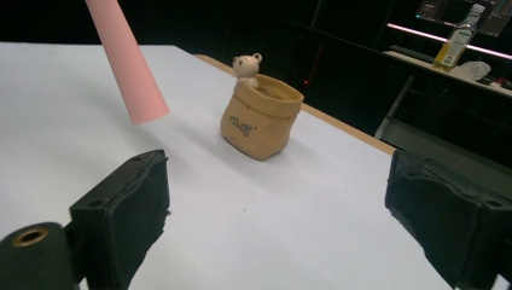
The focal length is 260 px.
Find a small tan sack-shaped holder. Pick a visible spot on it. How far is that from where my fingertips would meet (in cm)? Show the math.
Where the fingertips would meet: at (276, 160), depth ~ 11.2 cm
Small tan sack-shaped holder: at (262, 111), depth ~ 27.4 cm
Forward = object depth - fingertip depth = 27.4 - 11.2 = 16.2 cm
Right of the fingertips ~ -0.1 cm
Down from the fingertips ~ -4.1 cm
Distance = sqrt(forward**2 + right**2 + down**2) = sqrt(16.2**2 + (-0.1)**2 + (-4.1)**2) = 16.7 cm
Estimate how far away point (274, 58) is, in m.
1.677
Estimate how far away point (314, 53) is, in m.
1.826
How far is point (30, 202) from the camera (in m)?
0.184
